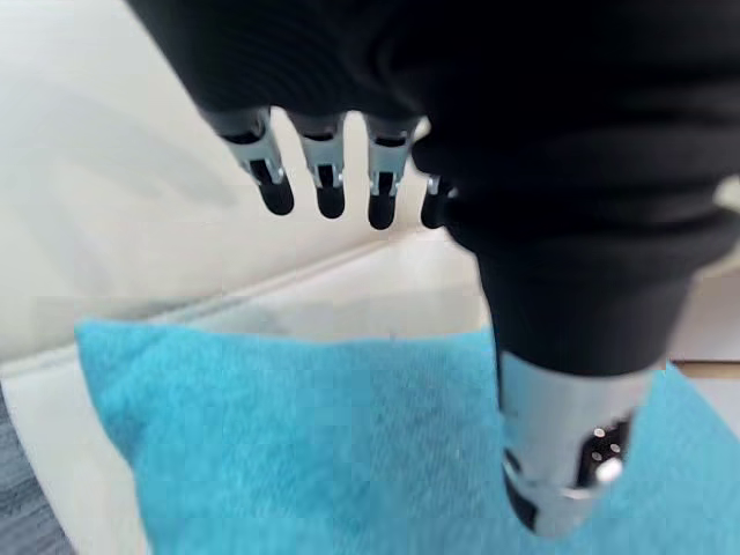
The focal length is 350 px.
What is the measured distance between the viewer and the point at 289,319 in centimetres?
18.8

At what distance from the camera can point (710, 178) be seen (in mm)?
42

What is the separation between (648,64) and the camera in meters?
0.04

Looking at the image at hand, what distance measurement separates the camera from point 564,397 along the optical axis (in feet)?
0.20

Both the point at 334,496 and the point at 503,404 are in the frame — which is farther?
the point at 334,496

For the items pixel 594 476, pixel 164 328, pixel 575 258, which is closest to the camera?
pixel 575 258

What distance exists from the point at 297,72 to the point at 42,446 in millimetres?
172

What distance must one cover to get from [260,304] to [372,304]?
0.278 feet

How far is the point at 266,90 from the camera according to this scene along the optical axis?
0.243ft

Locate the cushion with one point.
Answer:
[346, 439]

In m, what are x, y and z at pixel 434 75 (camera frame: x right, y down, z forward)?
(0.008, -0.029, 0.048)

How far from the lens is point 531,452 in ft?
0.24

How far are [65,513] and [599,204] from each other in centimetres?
20.8

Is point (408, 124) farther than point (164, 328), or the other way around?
point (164, 328)

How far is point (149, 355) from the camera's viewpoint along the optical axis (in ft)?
0.51

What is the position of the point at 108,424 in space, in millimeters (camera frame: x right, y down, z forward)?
(-115, 58, 149)

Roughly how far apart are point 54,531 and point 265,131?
18.0 centimetres

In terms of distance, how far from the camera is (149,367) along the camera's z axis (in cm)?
15.5
